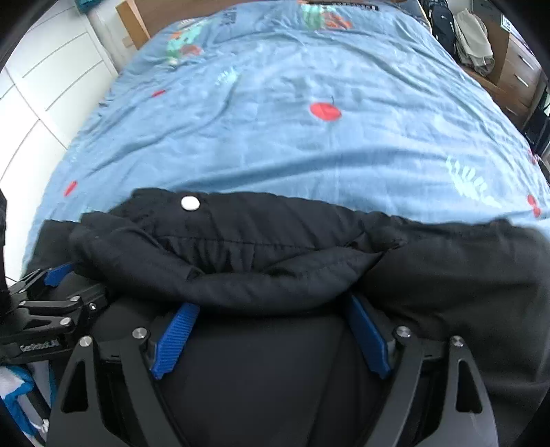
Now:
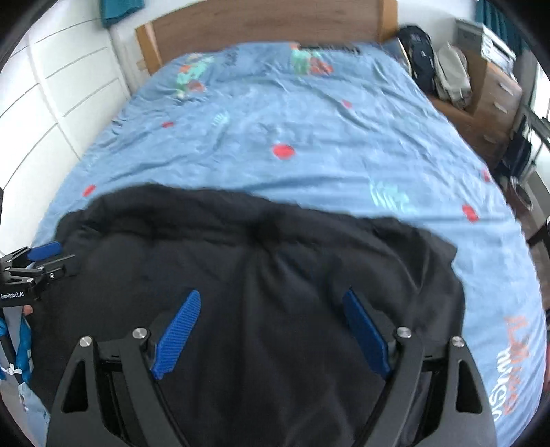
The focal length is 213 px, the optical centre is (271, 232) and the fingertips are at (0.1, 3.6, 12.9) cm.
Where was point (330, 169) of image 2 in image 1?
[397, 138]
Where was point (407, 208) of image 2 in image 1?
[488, 199]
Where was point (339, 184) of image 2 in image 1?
[417, 163]
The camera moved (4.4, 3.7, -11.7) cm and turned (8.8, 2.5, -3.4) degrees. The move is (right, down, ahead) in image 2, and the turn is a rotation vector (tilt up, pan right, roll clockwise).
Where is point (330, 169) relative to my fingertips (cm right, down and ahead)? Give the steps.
Same point in image 1: (397, 138)
Lens distortion: too large to triangulate
Estimated depth ≈ 33.6 cm
Right of the camera ≈ 9.8 cm
Down from the camera ≈ -10.6 cm
From the fingertips = (right, down, depth) - fingertips = (9.8, -10.6, 33.6) - (0.1, 3.6, 12.9) = (9.7, -14.2, 20.7) cm
Between the fingers? no
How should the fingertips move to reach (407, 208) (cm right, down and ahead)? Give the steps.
Same point in image 1: (488, 199)
Lens distortion: too large to triangulate
Estimated depth ≈ 27.8 cm
Right of the camera ≈ 21.0 cm
Down from the camera ≈ -3.6 cm
From the fingertips = (right, down, depth) - fingertips = (21.0, -3.6, 27.8) - (0.1, 3.6, 12.9) = (20.9, -7.2, 14.9) cm
Between the fingers? no
